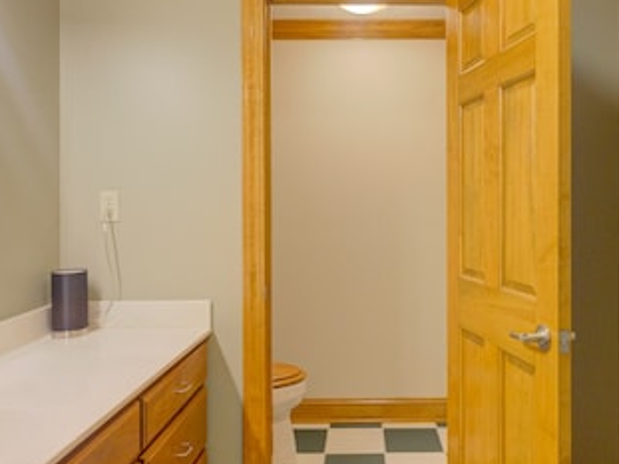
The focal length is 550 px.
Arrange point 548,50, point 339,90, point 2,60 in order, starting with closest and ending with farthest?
point 548,50
point 2,60
point 339,90

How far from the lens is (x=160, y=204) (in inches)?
86.4

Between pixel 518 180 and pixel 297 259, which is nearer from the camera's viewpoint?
pixel 518 180

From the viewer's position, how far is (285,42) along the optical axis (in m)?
3.19

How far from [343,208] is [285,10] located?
3.76 ft

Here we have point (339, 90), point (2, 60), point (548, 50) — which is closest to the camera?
point (548, 50)

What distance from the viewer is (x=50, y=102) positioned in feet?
7.04

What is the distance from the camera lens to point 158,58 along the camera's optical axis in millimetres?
2165

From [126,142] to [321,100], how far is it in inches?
52.8

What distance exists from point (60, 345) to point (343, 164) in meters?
1.80

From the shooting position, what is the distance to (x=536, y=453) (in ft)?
4.72

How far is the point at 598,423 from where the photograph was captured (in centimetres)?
206

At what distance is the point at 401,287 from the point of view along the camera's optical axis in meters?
3.23

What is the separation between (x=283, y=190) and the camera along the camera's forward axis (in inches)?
130

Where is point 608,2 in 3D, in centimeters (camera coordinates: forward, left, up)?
(197, -116, 89)

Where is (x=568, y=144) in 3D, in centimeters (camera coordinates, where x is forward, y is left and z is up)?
(130, -65, 22)

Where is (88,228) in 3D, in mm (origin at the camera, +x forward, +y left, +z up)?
(2221, 815, 24)

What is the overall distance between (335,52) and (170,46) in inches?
49.4

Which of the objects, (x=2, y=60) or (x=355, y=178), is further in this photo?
(x=355, y=178)

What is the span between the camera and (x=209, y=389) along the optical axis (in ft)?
7.25

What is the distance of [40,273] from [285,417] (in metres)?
1.24

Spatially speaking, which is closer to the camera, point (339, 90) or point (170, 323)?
point (170, 323)

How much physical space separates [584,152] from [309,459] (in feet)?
6.38
